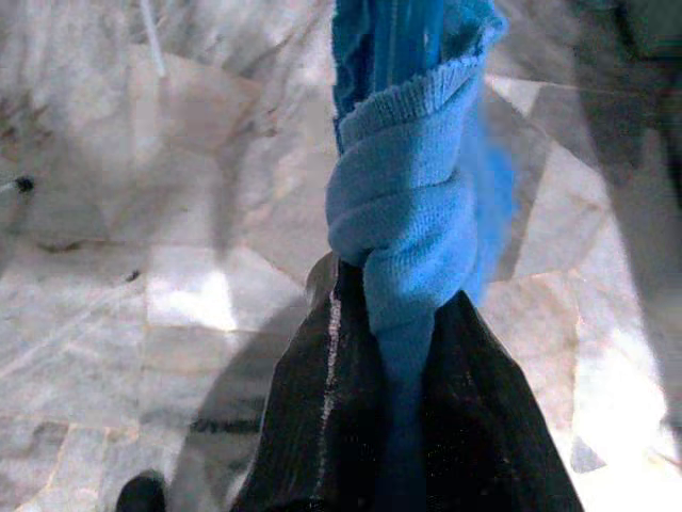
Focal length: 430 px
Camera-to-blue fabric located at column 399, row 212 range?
About 65 mm.
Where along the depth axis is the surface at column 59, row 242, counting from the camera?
About 805 mm.
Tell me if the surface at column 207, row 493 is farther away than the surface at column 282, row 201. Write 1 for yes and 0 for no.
0
